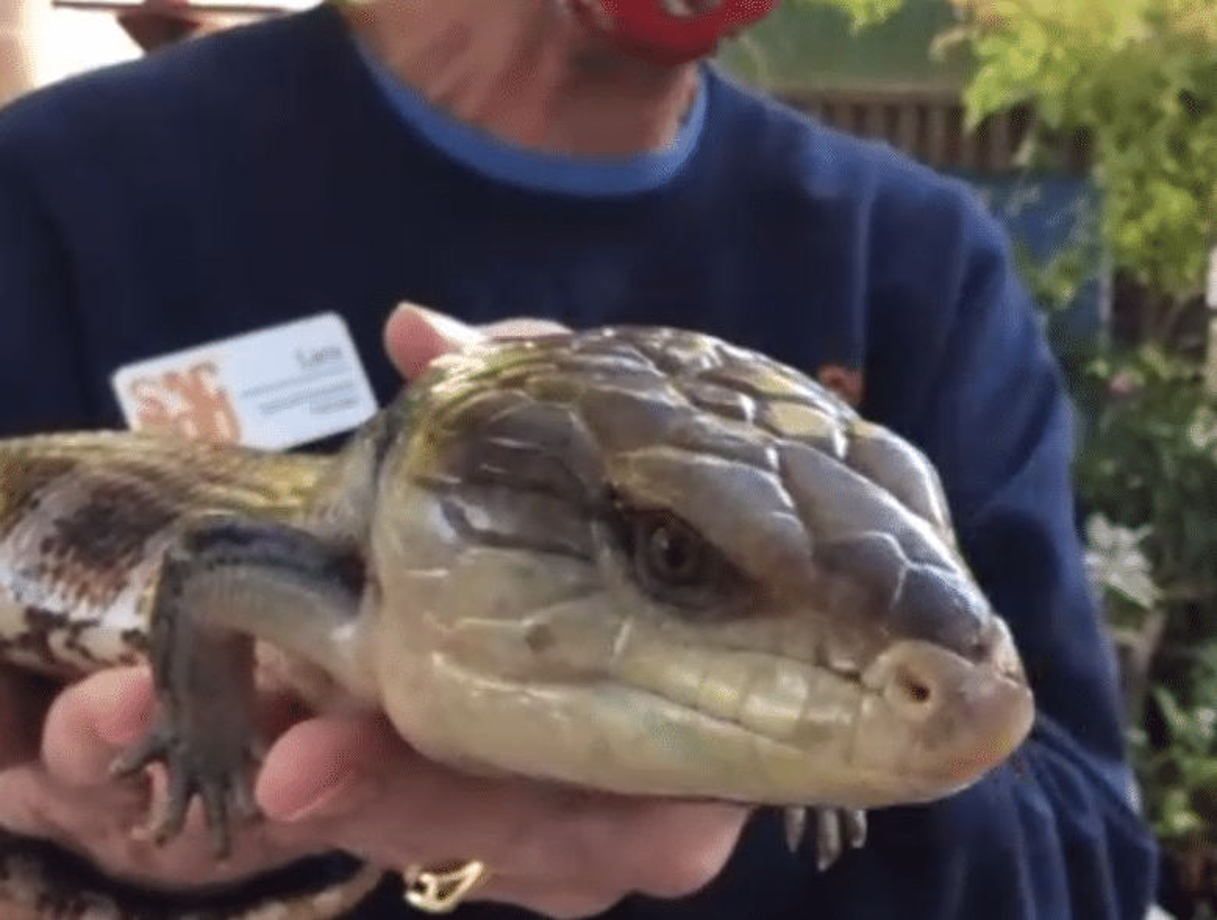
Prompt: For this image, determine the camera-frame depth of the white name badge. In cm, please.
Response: Approx. 85.3 centimetres.

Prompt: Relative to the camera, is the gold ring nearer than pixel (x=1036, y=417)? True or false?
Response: True.

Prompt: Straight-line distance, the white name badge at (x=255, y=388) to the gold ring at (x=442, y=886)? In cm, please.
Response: Approx. 22.1 centimetres.

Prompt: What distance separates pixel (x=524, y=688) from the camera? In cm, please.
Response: Approx. 55.7 centimetres.

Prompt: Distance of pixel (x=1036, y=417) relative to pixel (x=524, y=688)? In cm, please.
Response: Approx. 36.3 centimetres.

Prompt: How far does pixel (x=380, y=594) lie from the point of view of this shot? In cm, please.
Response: Approx. 58.5 centimetres.

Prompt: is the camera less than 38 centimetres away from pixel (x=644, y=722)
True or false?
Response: False.

